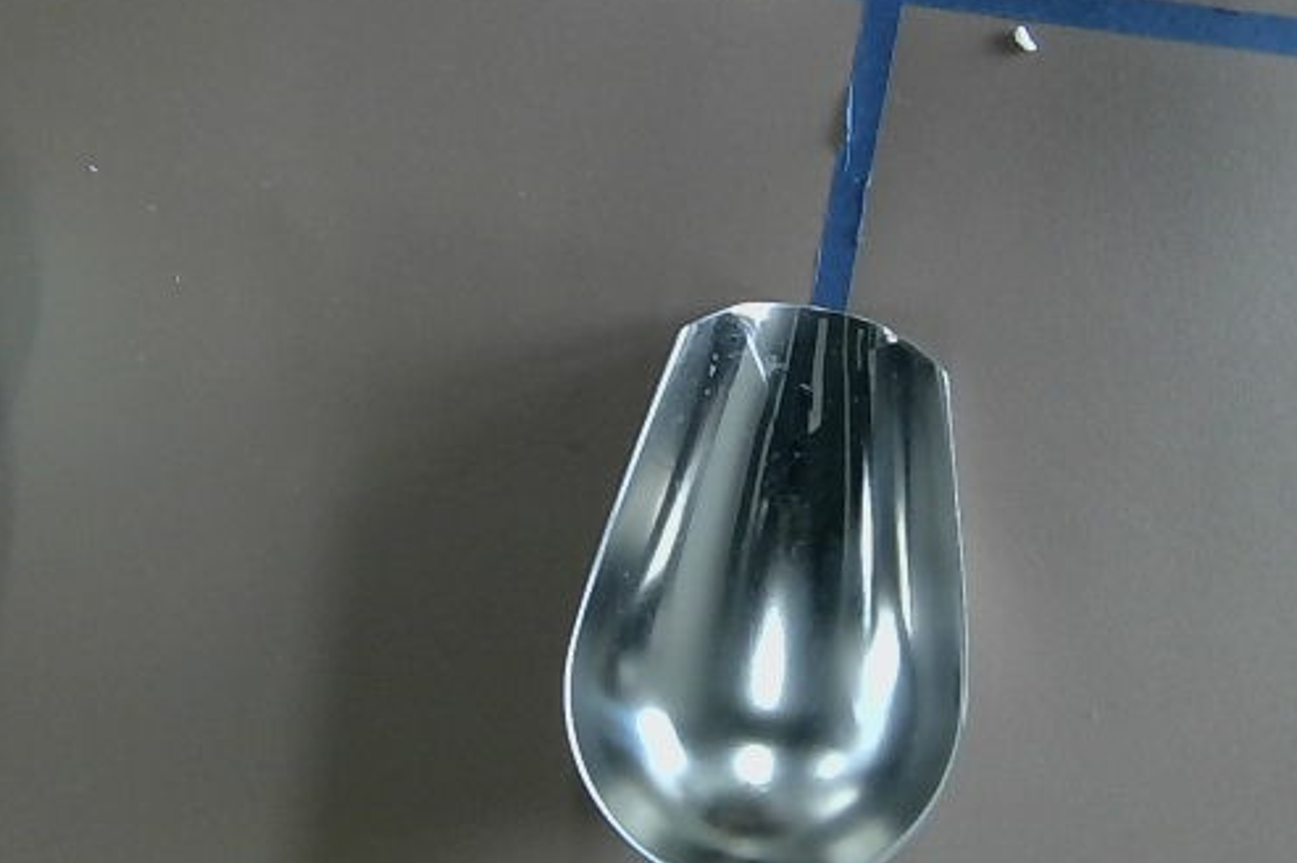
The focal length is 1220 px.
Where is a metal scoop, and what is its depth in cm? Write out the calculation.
Pixel: (764, 685)
Edges: (566, 678), (964, 678)
Span in the image = 964 − 566 = 398 px
Physical span ≈ 10.0 cm
Distance from the camera = focal length × physical span / span in the image = 1220 × 10.0 / 398 = 30.7 cm
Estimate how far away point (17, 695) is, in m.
0.361
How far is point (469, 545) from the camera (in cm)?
34.6
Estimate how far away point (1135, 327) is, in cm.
32.6
